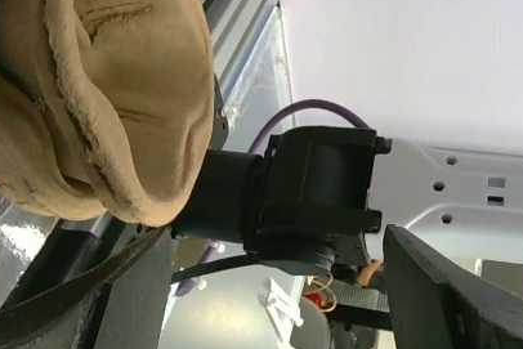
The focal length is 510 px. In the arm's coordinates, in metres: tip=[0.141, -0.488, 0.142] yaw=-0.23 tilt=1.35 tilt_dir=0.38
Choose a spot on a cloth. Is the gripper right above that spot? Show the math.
Cloth: pixel (40, 16)
Going straight down, the gripper lands at: (60, 218)
Gap right in the image ~ -0.027 m
Gap up in the image ~ 0.063 m
Image right, in the arm's axes = (cos(yaw), sin(yaw)) = (cos(-0.23), sin(-0.23)) = (0.974, -0.228)
Image up, in the arm's axes = (-sin(yaw), cos(yaw)) = (0.228, 0.974)
Move = gap right * image right + gap up * image up = -0.027 * (0.974, -0.228) + 0.063 * (0.228, 0.974) = (-0.012, 0.068) m
New position = tip + move = (0.141, -0.488) + (-0.012, 0.068) = (0.129, -0.420) m
Length of the move = sqrt((-0.012)**2 + 0.068**2) = 0.069 m
Lined up (within 0.02 m)? 0.069 >= 0.02, so no
